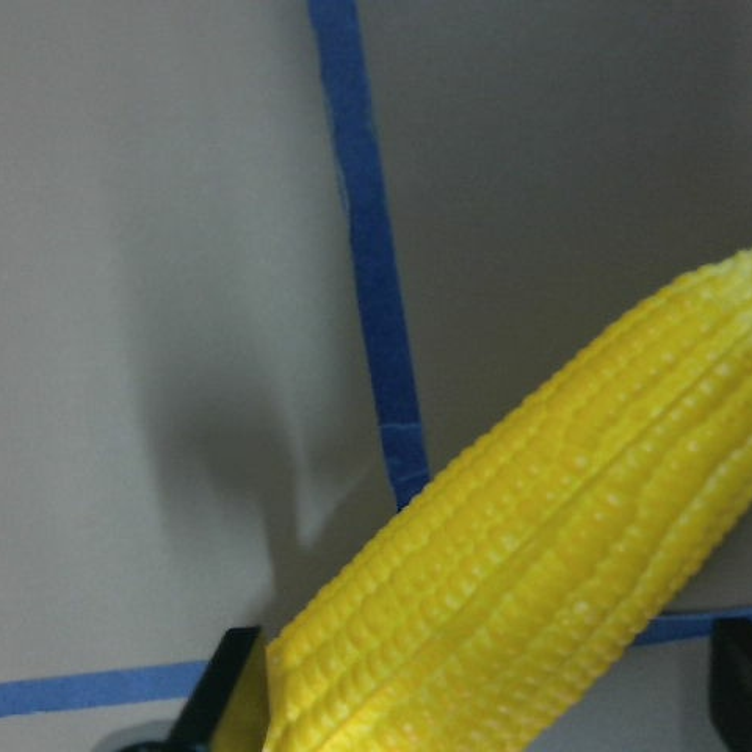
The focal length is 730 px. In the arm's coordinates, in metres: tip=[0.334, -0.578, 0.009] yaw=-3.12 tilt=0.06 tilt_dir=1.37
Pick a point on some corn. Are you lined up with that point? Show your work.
Corn: at (503, 591)
Going straight down, the gripper lands at: (482, 639)
Error right in the image ≈ 0.003 m
Error up in the image ≈ 0.022 m
Image right, in the arm's axes = (cos(yaw), sin(yaw)) = (cos(-3.12), sin(-3.12)) = (-1.000, -0.022)
Image up, in the arm's axes = (-sin(yaw), cos(yaw)) = (0.022, -1.000)
Move = error right × image right + error up × image up = 0.003 × (-1.000, -0.022) + 0.022 × (0.022, -1.000) = (-0.003, -0.022) m
New position = tip + move = (0.334, -0.578) + (-0.003, -0.022) = (0.331, -0.600) m
Length of the move = √((-0.003)² + (-0.022)²) = 0.022 m
Lined up (within 0.02 m)? 0.022 ≥ 0.02, so no
